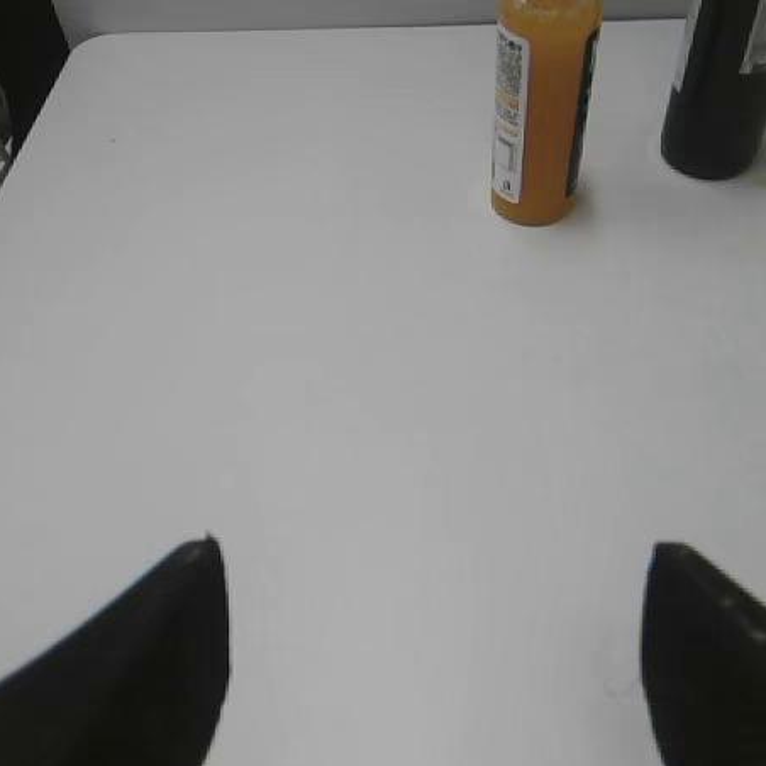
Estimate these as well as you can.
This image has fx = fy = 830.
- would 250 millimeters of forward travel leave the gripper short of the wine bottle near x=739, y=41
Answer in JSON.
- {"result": true}
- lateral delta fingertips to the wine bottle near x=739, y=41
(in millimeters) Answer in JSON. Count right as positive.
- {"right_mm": 169}
